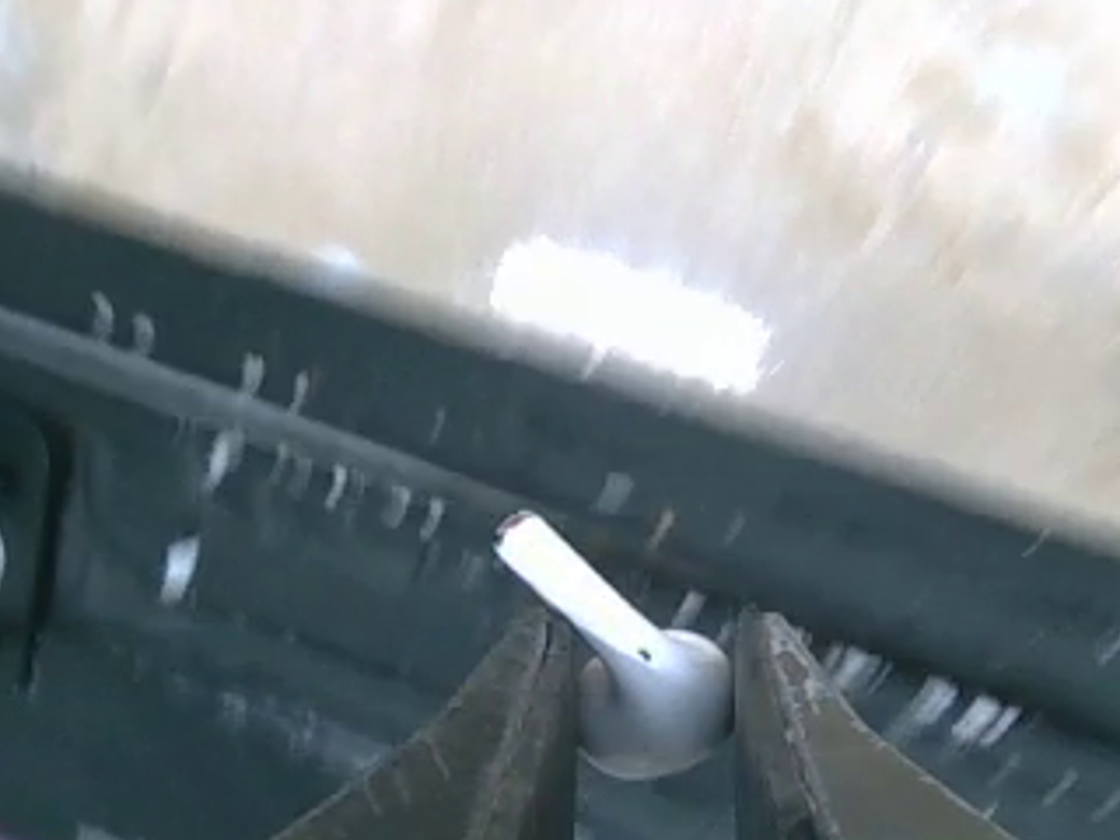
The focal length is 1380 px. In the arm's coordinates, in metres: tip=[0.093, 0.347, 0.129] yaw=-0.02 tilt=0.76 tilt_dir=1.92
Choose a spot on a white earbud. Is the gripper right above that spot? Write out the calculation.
White earbud: at (656, 687)
Going straight down, the gripper lands at: (658, 645)
Gap right in the image ≈ 0.002 m
Gap up in the image ≈ -0.002 m
Image right, in the arm's axes = (cos(yaw), sin(yaw)) = (cos(-0.02), sin(-0.02)) = (1.000, -0.020)
Image up, in the arm's axes = (-sin(yaw), cos(yaw)) = (0.020, 1.000)
Move = gap right * image right + gap up * image up = 0.002 * (1.000, -0.020) + (-0.002) * (0.020, 1.000) = (0.002, -0.002) m
New position = tip + move = (0.093, 0.347) + (0.002, -0.002) = (0.095, 0.345) m
Length of the move = sqrt(0.002^2 + (-0.002)^2) = 0.003 m
Lined up (within 0.02 m)? 0.003 < 0.02, so yes
